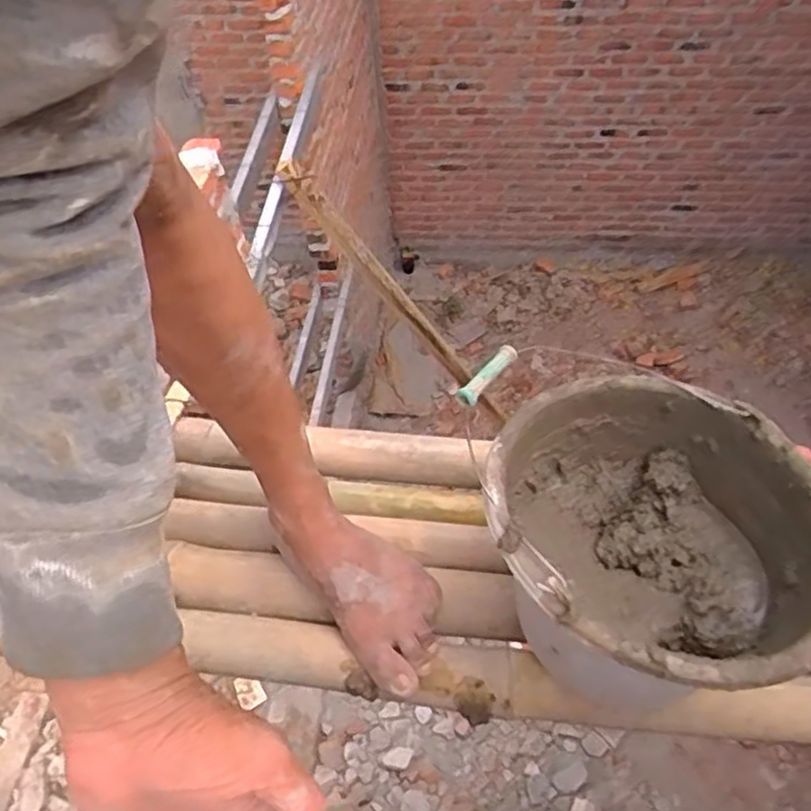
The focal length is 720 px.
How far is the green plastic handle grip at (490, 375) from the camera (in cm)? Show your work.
Endpoints: (515, 348), (460, 403)
Real size ≈ 6.7 cm
Size in pixels = √((515 - 460)² + (403 - 348)²) = 78 px
Depth = focal length × real size / size in pixels = 720 × 6.7 / 78 = 61.8 cm
